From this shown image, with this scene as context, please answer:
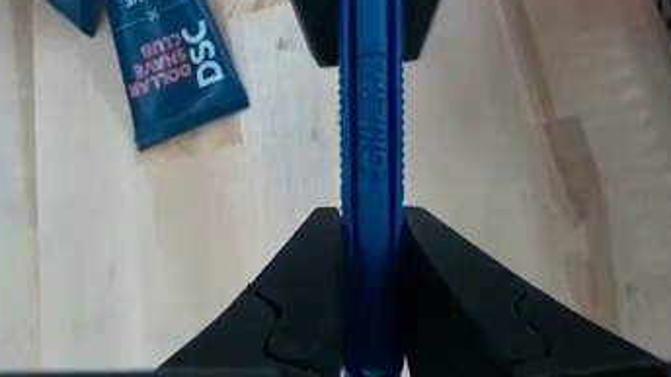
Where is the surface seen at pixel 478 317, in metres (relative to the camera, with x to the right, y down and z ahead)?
(0.015, 0.014, 0.069)

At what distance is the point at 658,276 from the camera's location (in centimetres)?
18.5

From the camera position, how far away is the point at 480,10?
0.21 meters

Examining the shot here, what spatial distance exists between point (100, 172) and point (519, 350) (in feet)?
0.68

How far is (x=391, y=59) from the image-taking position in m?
0.10

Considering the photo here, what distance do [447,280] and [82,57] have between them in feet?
0.71

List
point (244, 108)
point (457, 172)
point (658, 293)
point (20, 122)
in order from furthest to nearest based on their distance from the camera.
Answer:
point (20, 122), point (244, 108), point (457, 172), point (658, 293)

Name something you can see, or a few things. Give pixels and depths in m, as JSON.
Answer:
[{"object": "slim blue stick", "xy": [363, 120], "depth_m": 0.097}]

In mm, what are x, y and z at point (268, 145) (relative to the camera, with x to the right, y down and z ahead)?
(-24, -15, 224)

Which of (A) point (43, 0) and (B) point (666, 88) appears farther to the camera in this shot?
(A) point (43, 0)

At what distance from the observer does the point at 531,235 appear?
0.643 feet

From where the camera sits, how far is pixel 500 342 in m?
0.07

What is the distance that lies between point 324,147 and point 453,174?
0.04 meters

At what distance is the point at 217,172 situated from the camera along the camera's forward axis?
0.745 ft

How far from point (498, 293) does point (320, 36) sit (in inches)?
2.13

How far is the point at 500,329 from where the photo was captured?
2.64 inches

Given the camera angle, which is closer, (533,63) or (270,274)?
(270,274)

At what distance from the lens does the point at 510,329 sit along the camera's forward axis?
2.64 inches
